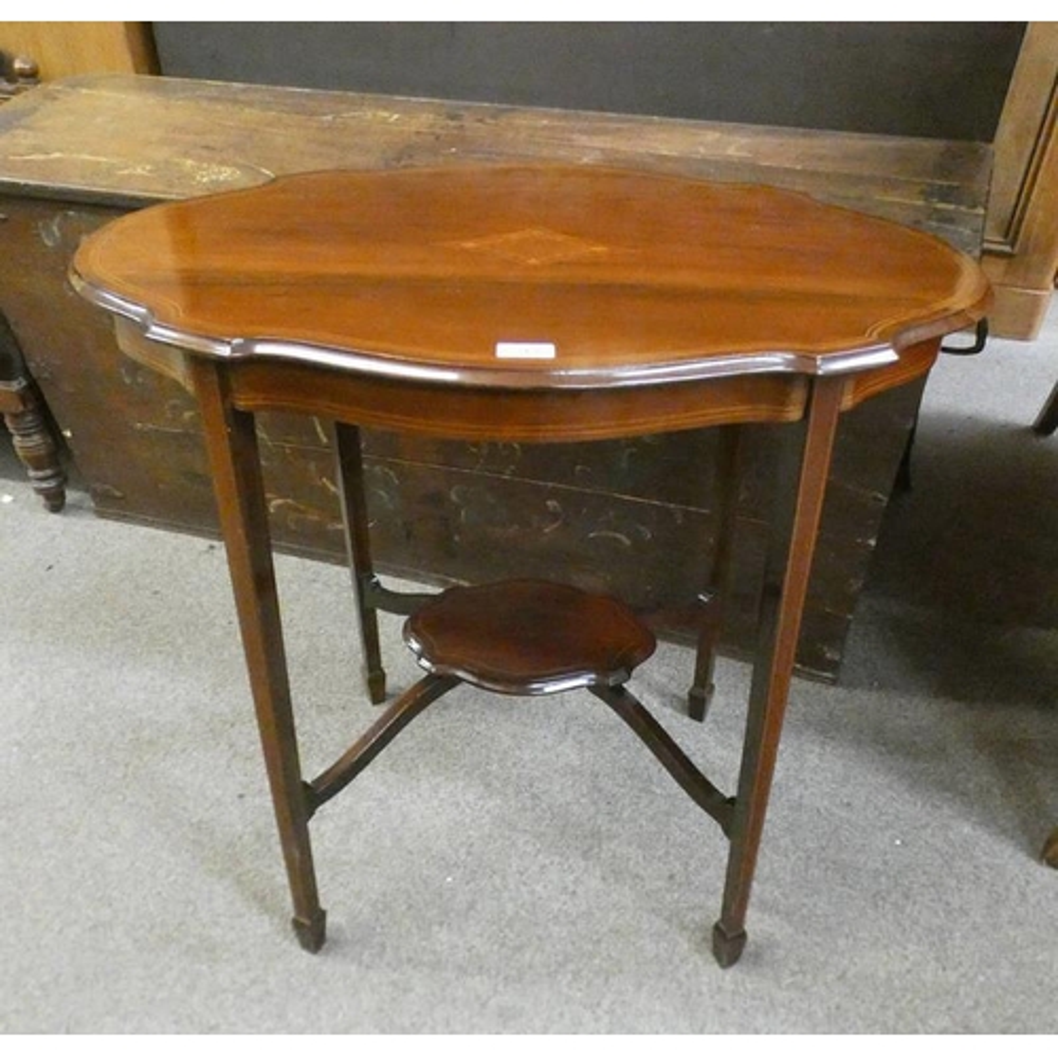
camera to the spot at pixel (379, 280) distance pls
A. 1.30 meters B. 0.17 meters C. 0.66 meters D. 0.34 meters
Answer: A. 1.30 meters
Checking: how far is the shaped table top at pixel (530, 278) from my camera right now?
A. 0.82 meters B. 1.32 meters
Answer: B. 1.32 meters
What's the camera depth reading for the spot at pixel (561, 834)?
A. 5.75 meters B. 3.87 meters C. 2.60 meters D. 1.75 meters
Answer: D. 1.75 meters
Checking: how far is the spot at pixel (413, 822) from my camera right now?
A. 0.84 meters B. 0.40 meters C. 1.76 meters D. 3.70 meters
Answer: C. 1.76 meters
Work out how far the spot at pixel (83, 800) is from the camera's viewpoint.
A. 0.86 meters B. 3.73 meters C. 7.77 meters D. 1.79 meters
Answer: D. 1.79 meters
